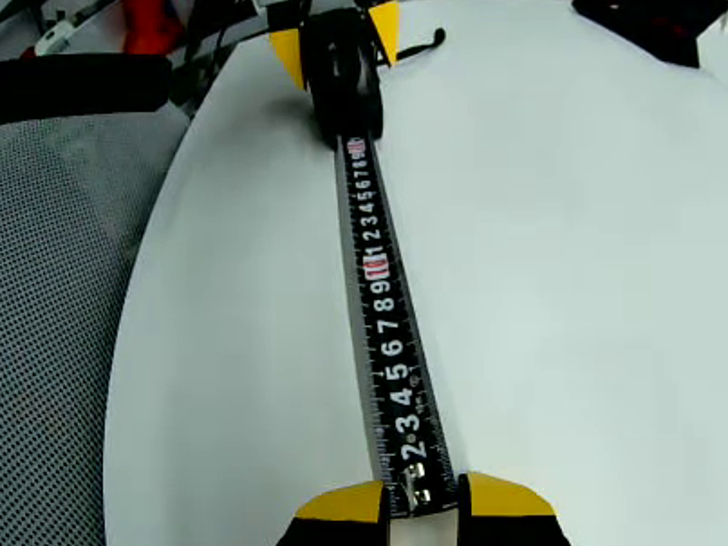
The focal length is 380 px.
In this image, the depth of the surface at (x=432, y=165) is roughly 22.2 cm.
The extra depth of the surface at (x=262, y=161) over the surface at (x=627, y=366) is 13.1 cm.
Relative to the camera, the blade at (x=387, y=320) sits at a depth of 15.8 cm.
